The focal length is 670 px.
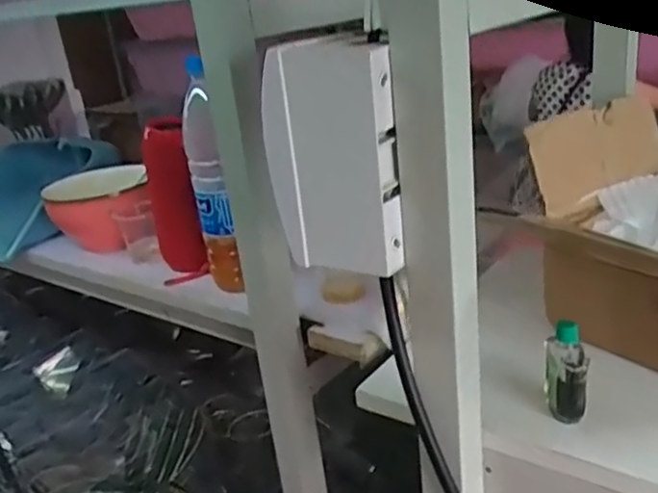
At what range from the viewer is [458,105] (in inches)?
13.87

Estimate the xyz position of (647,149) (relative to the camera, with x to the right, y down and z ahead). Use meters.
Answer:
(0.277, -0.084, 0.582)

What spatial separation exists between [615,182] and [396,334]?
27.4cm

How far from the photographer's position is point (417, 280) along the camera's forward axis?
388 mm

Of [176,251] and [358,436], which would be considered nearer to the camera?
[176,251]

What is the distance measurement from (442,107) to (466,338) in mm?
138

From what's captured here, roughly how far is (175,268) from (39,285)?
1.434 ft

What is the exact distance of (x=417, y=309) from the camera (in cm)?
39.5

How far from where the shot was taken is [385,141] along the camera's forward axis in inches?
14.33

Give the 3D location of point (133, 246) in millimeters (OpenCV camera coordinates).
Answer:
(-236, -1, 809)

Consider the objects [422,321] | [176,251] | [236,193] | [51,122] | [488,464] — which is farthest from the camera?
[51,122]

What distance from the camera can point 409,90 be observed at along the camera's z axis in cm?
35.6

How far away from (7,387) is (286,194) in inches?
26.16

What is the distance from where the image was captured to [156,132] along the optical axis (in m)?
0.729

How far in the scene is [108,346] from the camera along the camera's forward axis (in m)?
0.912

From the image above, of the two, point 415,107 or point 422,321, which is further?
point 422,321

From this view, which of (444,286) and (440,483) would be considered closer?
(444,286)

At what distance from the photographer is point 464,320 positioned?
39.2 cm

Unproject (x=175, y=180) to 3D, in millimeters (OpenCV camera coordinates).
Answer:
(-176, -75, 767)

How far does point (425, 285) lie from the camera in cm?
38.6

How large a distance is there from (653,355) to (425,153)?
23.9 cm

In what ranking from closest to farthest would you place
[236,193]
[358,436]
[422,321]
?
1. [422,321]
2. [236,193]
3. [358,436]

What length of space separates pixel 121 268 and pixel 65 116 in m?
0.891
